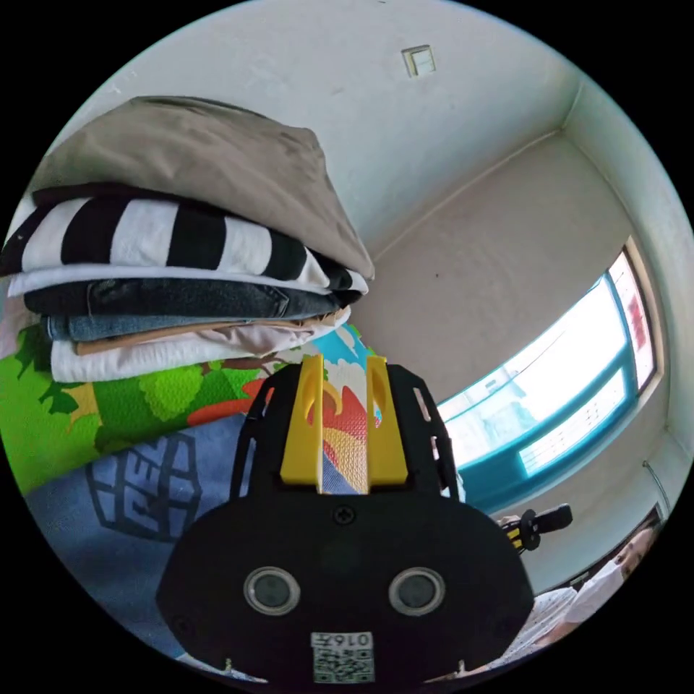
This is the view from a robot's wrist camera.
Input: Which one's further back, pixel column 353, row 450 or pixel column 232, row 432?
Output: pixel column 353, row 450
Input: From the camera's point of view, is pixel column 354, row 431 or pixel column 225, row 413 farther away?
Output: pixel column 354, row 431
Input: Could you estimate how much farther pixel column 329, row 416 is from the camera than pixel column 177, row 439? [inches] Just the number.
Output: 7
